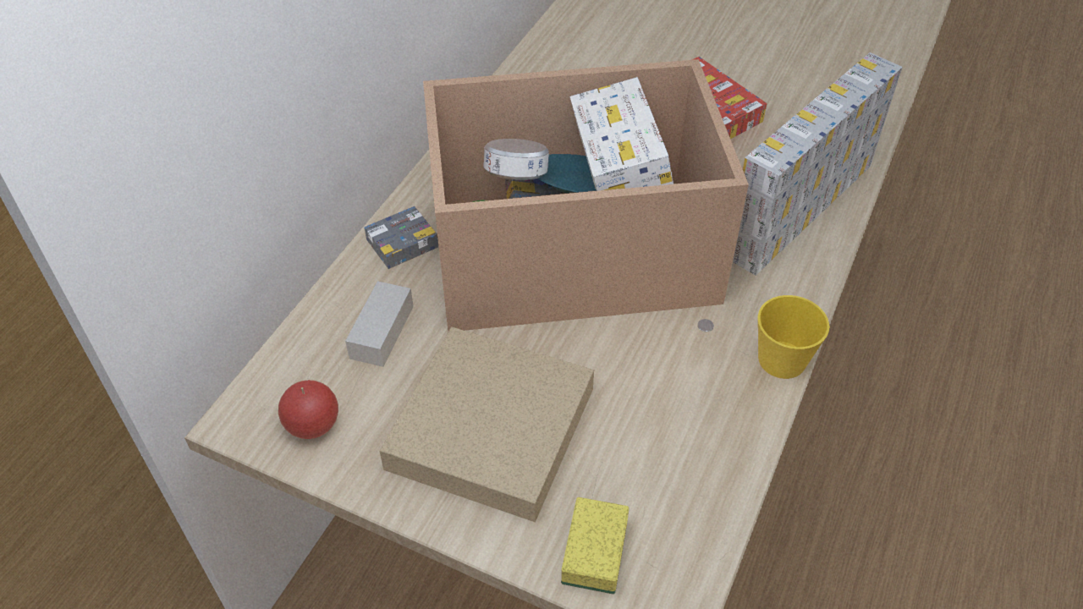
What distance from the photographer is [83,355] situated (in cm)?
217.1

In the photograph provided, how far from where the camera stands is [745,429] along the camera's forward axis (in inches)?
49.09

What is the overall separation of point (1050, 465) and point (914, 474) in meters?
0.28

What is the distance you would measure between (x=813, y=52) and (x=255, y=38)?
1.00m

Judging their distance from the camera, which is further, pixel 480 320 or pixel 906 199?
pixel 906 199

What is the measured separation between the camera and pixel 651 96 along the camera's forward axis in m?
1.41

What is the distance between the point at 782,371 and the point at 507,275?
1.222 feet

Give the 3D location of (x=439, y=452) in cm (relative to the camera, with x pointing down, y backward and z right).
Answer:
(17.3, -117.2, -11.9)

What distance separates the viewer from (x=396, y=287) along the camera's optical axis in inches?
53.25

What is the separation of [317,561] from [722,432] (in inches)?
36.83

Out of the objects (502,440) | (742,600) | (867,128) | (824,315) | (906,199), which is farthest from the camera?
(906,199)

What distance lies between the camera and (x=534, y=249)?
1.25 m

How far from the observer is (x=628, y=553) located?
3.725 ft

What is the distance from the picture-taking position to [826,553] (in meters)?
1.86

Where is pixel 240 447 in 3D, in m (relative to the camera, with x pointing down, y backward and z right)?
(0.175, -1.228, -0.368)

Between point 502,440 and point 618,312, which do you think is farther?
point 618,312

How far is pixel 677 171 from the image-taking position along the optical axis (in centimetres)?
152.1
